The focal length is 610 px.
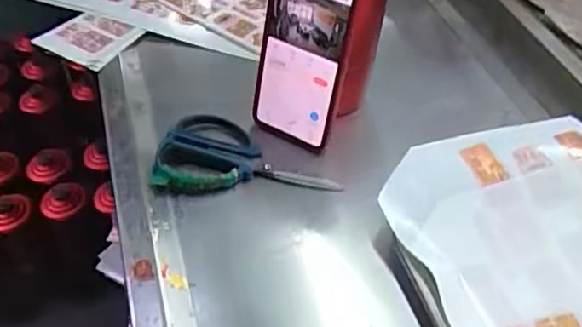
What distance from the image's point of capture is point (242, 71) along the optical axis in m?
0.646

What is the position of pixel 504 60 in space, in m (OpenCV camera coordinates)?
(0.272, -0.131, 0.758)

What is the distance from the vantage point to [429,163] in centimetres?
52.9

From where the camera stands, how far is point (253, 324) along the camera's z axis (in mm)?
455

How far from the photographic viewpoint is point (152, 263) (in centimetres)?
47.7

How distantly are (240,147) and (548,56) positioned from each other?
0.393 meters

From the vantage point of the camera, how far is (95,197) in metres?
1.087

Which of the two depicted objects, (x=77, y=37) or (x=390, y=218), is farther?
(x=77, y=37)

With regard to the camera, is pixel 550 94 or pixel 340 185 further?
pixel 550 94

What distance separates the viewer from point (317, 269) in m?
0.487

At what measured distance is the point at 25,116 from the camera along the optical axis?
4.041 ft

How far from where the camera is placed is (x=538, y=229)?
502 millimetres

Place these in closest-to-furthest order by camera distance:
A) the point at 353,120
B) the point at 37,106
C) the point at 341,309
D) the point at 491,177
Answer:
the point at 341,309 → the point at 491,177 → the point at 353,120 → the point at 37,106

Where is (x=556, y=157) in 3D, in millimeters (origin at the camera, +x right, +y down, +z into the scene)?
(242, -6, 547)

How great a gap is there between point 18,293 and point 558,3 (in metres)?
1.014

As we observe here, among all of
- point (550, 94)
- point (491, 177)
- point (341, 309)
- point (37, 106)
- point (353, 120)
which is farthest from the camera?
point (37, 106)

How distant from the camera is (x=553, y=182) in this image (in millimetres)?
528

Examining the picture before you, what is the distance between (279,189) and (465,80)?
0.255 m

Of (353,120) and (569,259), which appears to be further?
(353,120)

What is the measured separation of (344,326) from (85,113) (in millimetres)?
909

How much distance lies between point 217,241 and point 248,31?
0.299 m

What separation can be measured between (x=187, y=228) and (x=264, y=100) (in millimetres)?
144

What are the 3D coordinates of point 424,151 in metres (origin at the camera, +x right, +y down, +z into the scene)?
(0.119, -0.011, 0.538)
